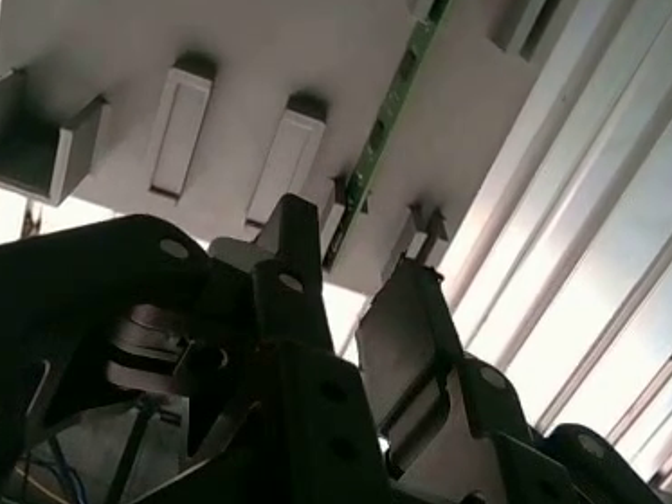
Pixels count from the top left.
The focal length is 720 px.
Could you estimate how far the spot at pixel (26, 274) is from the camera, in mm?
91 millimetres.
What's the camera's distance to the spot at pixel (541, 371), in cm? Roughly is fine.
37 centimetres.
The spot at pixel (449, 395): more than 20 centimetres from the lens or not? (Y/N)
N.
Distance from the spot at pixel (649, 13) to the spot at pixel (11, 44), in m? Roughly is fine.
0.25 metres.
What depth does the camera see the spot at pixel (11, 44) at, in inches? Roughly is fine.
11 inches.
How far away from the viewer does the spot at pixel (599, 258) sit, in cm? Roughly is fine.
33 centimetres.
